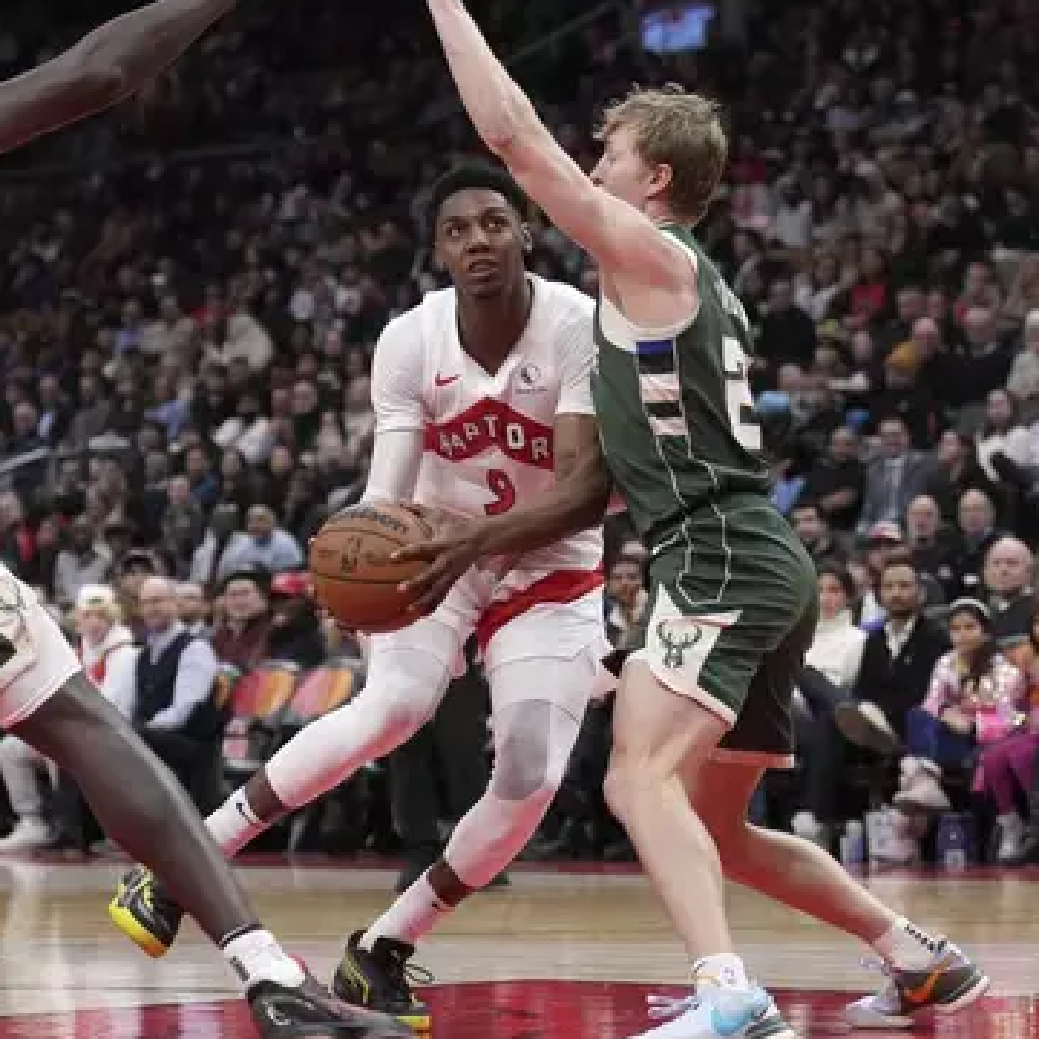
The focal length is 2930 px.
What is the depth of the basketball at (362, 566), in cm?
644.1
